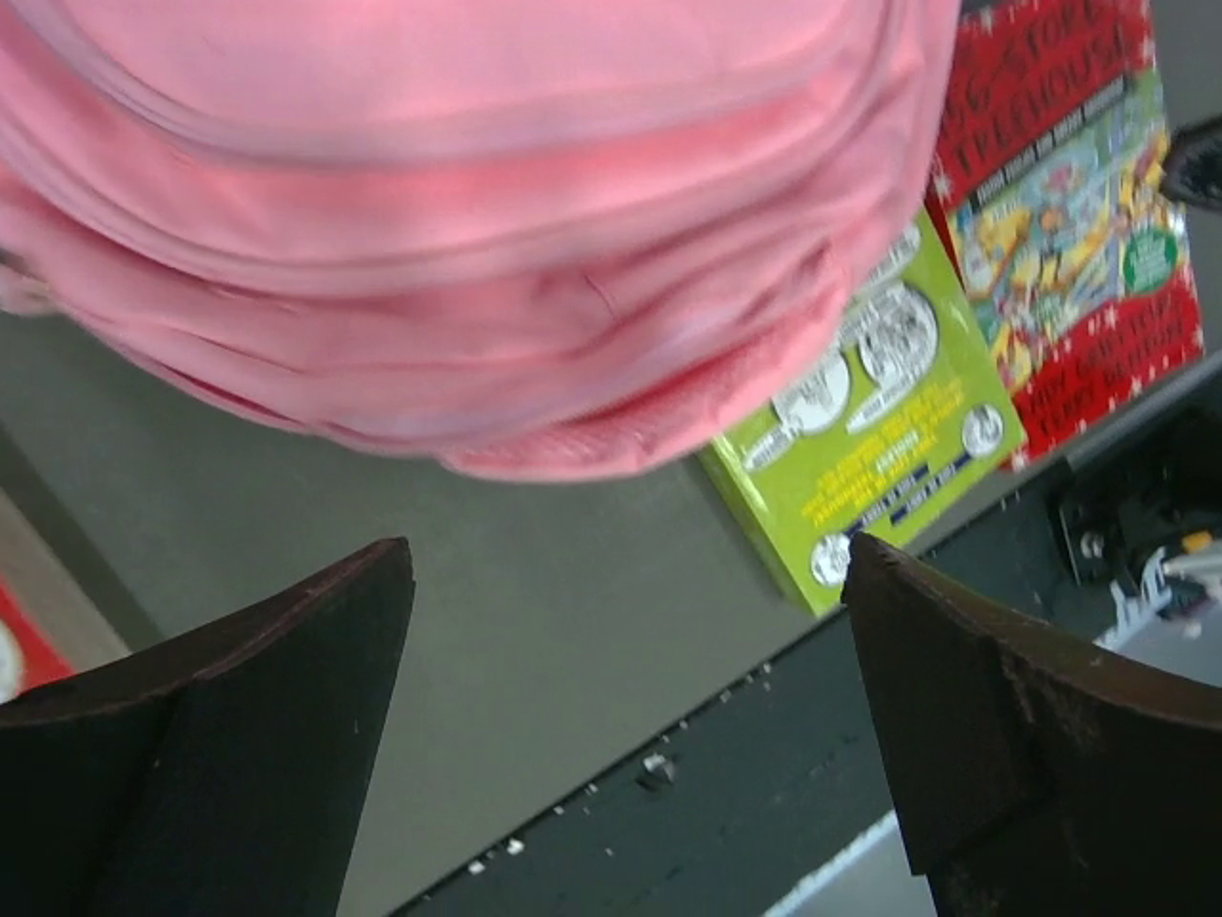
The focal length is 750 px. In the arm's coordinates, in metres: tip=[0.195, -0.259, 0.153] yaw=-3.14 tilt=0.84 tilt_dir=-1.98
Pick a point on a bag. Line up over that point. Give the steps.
Bag: pixel (379, 228)
Where the gripper would land: (477, 470)
Error right in the image ~ -0.040 m
Error up in the image ~ 0.071 m
Image right, in the arm's axes = (cos(yaw), sin(yaw)) = (cos(-3.14), sin(-3.14)) = (-1.000, -0.002)
Image up, in the arm's axes = (-sin(yaw), cos(yaw)) = (0.002, -1.000)
Move = error right * image right + error up * image up = -0.040 * (-1.000, -0.002) + 0.071 * (0.002, -1.000) = (0.040, -0.071) m
New position = tip + move = (0.195, -0.259) + (0.040, -0.071) = (0.235, -0.330) m
Length of the move = sqrt(0.040**2 + (-0.071)**2) = 0.081 m
Lined up already (within 0.02 m)? 0.081 >= 0.02, so no
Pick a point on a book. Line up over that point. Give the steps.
Book: pixel (902, 419)
Where the gripper would land: (477, 470)
Error right in the image ~ 0.176 m
Error up in the image ~ 0.016 m
Image right, in the arm's axes = (cos(yaw), sin(yaw)) = (cos(-3.14), sin(-3.14)) = (-1.000, -0.002)
Image up, in the arm's axes = (-sin(yaw), cos(yaw)) = (0.002, -1.000)
Move = error right * image right + error up * image up = 0.176 * (-1.000, -0.002) + 0.016 * (0.002, -1.000) = (-0.176, -0.016) m
New position = tip + move = (0.195, -0.259) + (-0.176, -0.016) = (0.019, -0.275) m
Length of the move = sqrt((-0.176)**2 + (-0.016)**2) = 0.177 m
Lined up already (within 0.02 m)? 0.177 >= 0.02, so no
